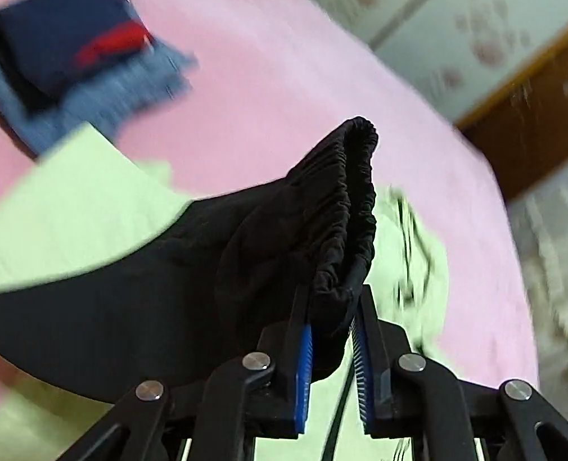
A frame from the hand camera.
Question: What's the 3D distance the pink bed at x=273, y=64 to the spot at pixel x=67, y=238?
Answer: 55.1 cm

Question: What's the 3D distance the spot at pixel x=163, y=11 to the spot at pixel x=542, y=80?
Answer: 261.2 cm

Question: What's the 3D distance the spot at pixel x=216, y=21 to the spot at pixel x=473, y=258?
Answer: 74.5 cm

